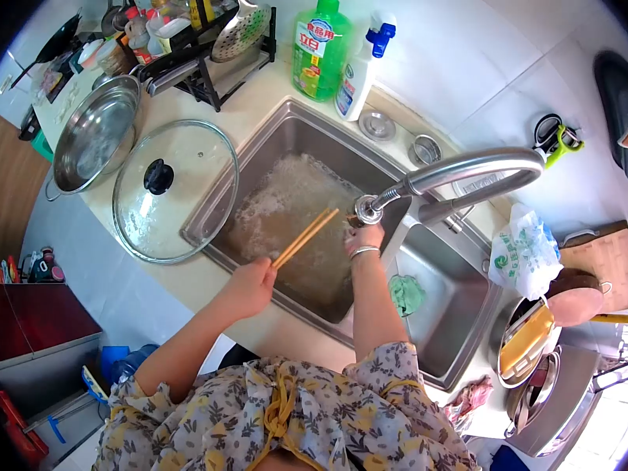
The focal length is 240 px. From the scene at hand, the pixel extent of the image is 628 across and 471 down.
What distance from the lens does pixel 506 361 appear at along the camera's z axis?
0.357m

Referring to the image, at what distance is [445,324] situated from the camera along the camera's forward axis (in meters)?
0.622

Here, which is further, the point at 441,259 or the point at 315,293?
the point at 441,259

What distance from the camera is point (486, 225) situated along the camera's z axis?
506 millimetres

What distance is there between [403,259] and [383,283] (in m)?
0.310

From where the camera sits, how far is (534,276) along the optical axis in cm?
36.0

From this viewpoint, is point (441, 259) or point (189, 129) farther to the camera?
point (441, 259)

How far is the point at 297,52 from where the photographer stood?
14.59 inches

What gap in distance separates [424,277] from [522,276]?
31.6cm

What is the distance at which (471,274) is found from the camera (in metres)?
0.638

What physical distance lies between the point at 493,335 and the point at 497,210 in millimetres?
327

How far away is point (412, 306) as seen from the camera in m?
0.631

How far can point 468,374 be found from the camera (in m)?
0.450

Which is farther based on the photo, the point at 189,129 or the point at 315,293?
the point at 315,293

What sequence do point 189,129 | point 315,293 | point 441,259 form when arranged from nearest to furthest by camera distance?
point 189,129
point 315,293
point 441,259

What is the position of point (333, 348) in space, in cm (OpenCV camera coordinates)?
(3.6, 21.6, 42.5)

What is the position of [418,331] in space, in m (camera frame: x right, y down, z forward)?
(0.317, 0.291, 0.641)

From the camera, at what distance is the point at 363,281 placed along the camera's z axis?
0.408 metres

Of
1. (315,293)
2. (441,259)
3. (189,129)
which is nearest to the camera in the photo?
(189,129)

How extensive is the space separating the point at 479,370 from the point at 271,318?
0.567 m

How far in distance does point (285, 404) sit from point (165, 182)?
1.338ft

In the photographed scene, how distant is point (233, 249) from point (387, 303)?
0.405m

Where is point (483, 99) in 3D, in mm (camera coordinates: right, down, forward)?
(306, -253, 305)
